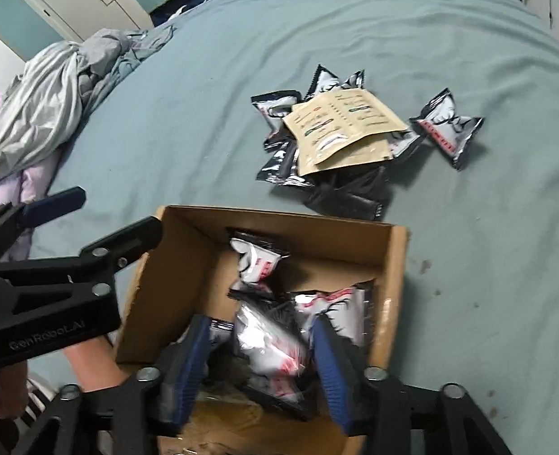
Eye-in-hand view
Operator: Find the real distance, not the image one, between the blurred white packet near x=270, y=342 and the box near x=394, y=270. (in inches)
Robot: 3.0 inches.
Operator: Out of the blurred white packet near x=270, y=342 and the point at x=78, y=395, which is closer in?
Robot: The point at x=78, y=395.
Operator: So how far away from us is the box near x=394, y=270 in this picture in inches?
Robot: 5.1 inches.
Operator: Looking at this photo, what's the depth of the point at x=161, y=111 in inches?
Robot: 16.3 inches.
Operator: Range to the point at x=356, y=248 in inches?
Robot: 7.0 inches.
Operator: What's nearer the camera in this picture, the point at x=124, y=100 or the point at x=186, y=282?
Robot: The point at x=186, y=282.
